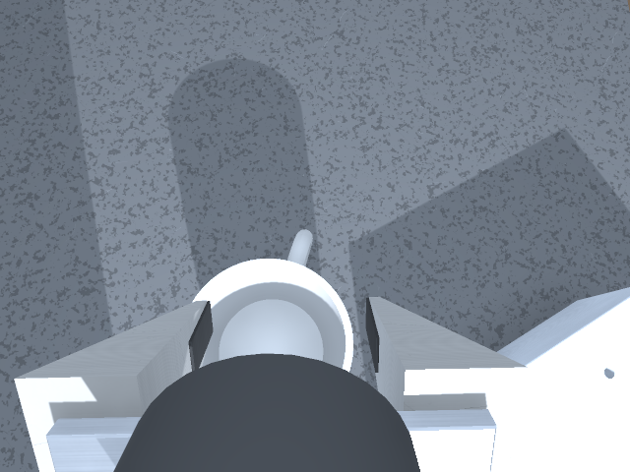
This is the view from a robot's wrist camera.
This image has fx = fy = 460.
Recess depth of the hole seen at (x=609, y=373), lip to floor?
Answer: 0.8 cm
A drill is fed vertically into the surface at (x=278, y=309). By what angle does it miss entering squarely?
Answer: 0°
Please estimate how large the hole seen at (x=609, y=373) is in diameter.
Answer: 0.6 cm
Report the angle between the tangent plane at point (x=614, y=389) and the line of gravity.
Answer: 90°
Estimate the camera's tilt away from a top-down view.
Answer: 17°
